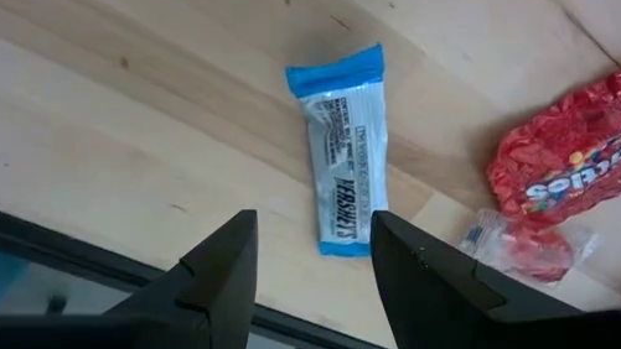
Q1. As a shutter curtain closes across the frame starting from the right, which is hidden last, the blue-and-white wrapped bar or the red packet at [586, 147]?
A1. The blue-and-white wrapped bar

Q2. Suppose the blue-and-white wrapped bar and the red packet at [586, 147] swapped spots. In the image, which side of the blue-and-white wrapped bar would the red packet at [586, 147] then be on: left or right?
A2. Left

